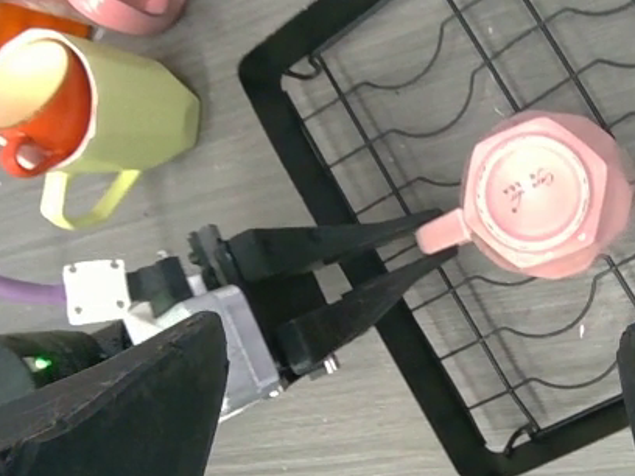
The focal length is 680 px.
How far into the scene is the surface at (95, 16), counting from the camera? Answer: Roughly 41.2cm from the viewpoint.
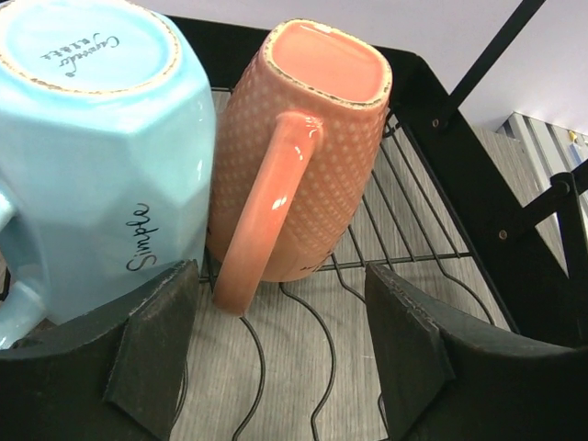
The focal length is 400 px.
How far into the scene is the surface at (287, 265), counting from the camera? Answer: Roughly 18.8cm from the viewpoint.
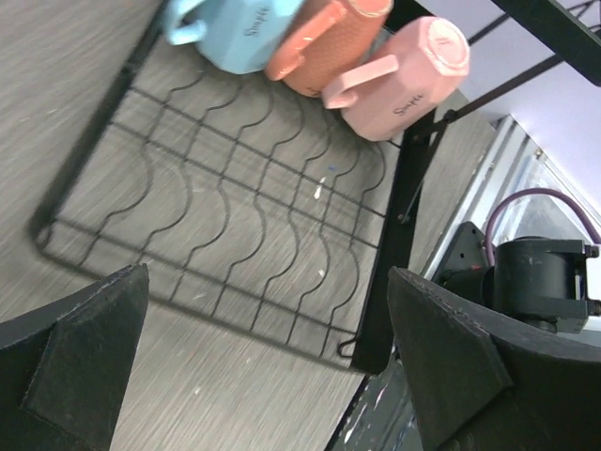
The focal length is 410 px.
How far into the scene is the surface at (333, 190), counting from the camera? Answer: Roughly 41.2cm from the viewpoint.
